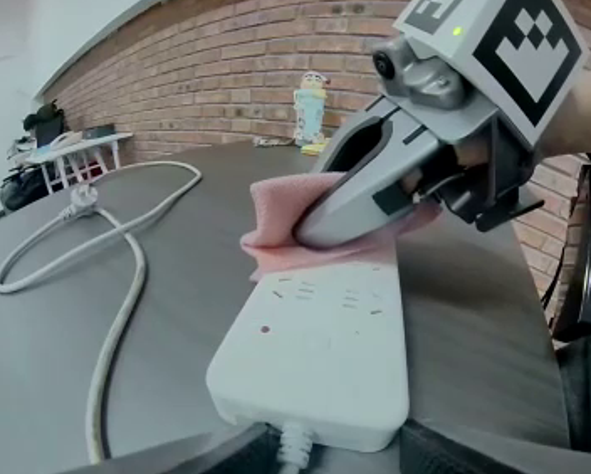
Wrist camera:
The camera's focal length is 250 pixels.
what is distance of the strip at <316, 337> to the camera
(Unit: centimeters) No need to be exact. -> 11 centimeters.
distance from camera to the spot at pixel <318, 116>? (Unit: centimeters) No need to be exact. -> 79 centimeters.
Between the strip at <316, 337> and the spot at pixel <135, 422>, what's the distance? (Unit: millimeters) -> 101 millimeters.
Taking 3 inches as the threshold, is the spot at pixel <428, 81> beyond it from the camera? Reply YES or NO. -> YES.
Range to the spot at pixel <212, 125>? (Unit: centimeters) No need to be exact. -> 120 centimeters.
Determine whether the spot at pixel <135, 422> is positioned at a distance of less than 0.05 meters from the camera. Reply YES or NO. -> NO.
